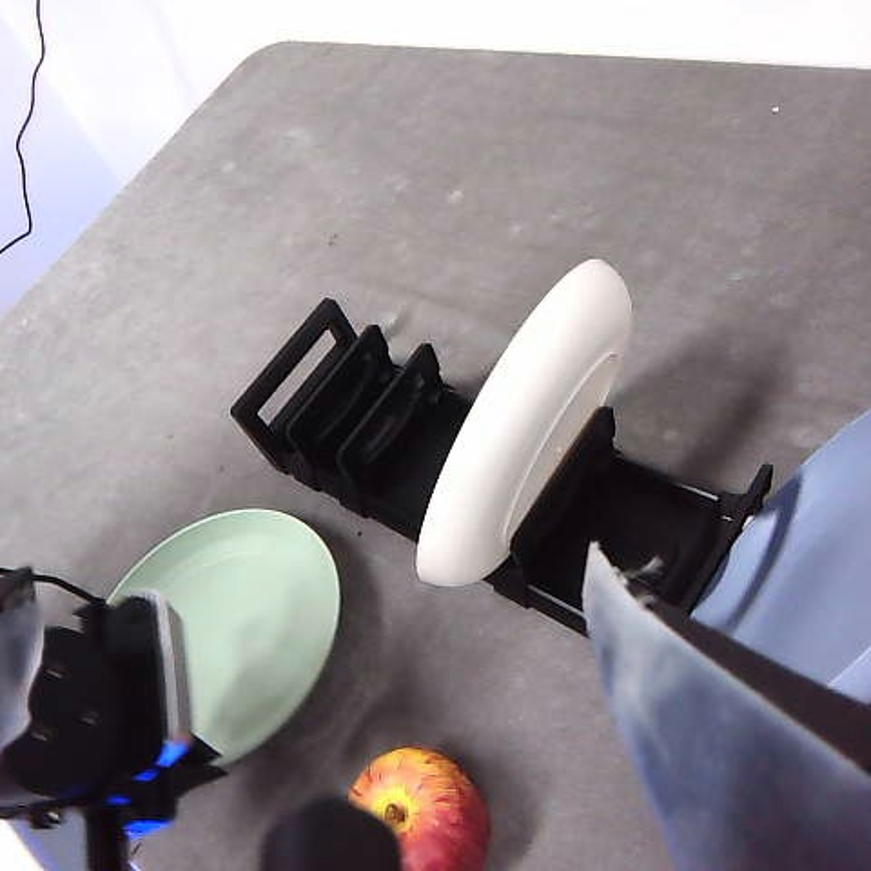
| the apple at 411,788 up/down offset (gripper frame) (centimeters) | down by 24 |
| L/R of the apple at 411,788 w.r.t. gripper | right |
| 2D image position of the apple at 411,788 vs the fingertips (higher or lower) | lower |
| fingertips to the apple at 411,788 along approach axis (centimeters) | 21 |
